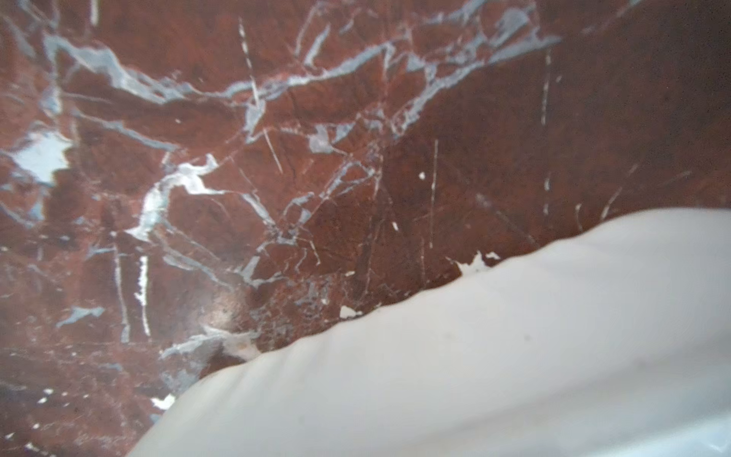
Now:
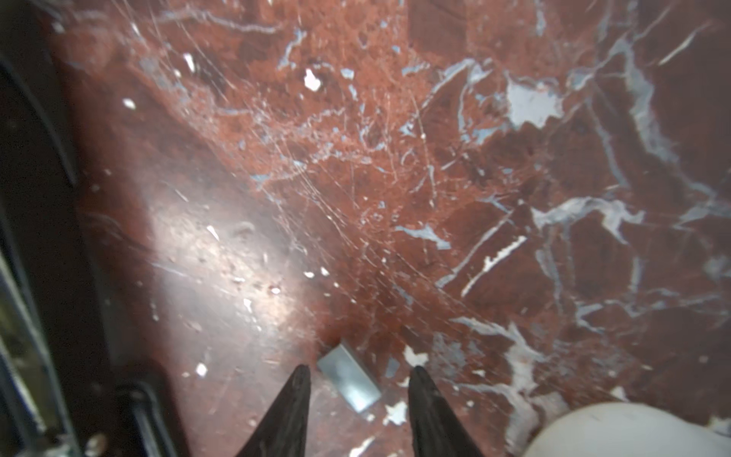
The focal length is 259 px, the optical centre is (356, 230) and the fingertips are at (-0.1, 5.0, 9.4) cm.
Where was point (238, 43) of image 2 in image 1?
out of view
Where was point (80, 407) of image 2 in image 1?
out of view
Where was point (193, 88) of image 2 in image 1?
out of view
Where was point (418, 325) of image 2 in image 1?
[143, 379]
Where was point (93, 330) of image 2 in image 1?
out of view
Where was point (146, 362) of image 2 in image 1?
out of view
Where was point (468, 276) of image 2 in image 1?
[137, 318]
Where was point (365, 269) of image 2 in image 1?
[69, 369]
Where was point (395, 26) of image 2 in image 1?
out of view
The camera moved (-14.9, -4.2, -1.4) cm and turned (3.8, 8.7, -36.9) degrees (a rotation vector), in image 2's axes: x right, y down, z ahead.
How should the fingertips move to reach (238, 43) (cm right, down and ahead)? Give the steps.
Match in image 1: out of view, so can't triangulate
Depth by eye ≈ 8.8 cm
Right of the camera ≈ -4.0 cm
Down from the camera ≈ -6.0 cm
From the fingertips = (right, down, depth) - fingertips = (-4.0, -6.0, 8.8) - (-0.1, 5.0, 9.4) = (-3.9, -11.0, -0.6) cm
Between the fingers? no
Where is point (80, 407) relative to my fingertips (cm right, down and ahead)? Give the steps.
Match in image 1: out of view, so can't triangulate
Depth by eye ≈ 8.2 cm
Right of the camera ≈ -8.9 cm
Down from the camera ≈ 5.3 cm
From the fingertips = (right, down, depth) - fingertips = (-8.9, 5.3, 8.2) - (-0.1, 5.0, 9.4) = (-8.8, 0.3, -1.2) cm
Between the fingers? no
